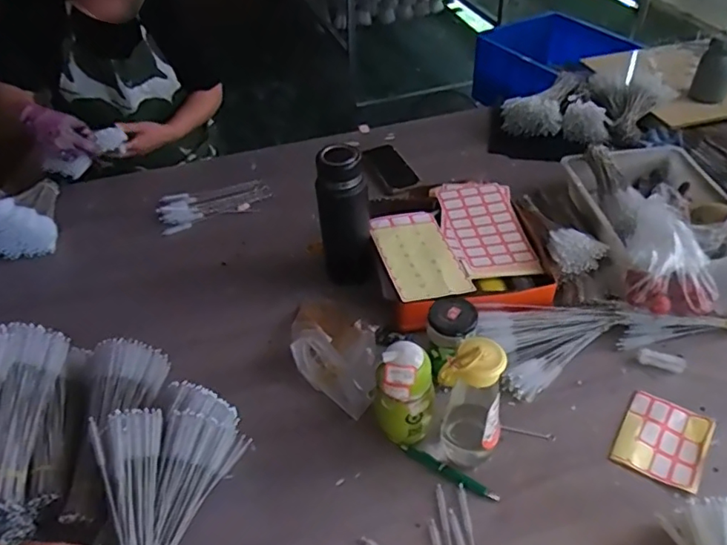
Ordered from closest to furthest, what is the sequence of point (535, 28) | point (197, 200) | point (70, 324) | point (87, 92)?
point (70, 324), point (197, 200), point (87, 92), point (535, 28)

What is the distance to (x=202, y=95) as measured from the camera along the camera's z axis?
4.478ft

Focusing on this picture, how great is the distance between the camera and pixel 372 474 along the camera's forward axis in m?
0.72

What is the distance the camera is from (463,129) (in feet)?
4.25

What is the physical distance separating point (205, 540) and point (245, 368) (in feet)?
0.81

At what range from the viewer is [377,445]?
0.75 metres

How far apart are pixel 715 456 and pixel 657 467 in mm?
77

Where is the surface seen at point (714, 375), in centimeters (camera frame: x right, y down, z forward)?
(49.6, 14.6, 78.9)

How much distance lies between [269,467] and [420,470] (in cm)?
19.5

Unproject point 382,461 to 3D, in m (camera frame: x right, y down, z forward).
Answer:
(0.025, 0.246, 0.734)

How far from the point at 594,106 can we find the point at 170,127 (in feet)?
3.16

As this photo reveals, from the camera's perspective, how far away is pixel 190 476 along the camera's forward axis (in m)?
0.67

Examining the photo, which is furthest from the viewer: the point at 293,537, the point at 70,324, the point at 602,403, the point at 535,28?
the point at 535,28

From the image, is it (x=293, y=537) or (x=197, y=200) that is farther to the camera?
(x=197, y=200)

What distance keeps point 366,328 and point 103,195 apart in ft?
2.25

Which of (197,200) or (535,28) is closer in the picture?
(197,200)

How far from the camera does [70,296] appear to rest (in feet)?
3.23

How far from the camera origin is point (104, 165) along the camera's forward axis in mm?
1261

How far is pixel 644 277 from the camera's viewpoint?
0.81 metres

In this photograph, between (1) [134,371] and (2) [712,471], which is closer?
(2) [712,471]

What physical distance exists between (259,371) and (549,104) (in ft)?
2.77

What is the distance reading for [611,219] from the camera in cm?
96.4

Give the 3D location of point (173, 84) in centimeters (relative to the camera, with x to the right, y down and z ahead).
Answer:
(-45.0, -44.5, 133.9)
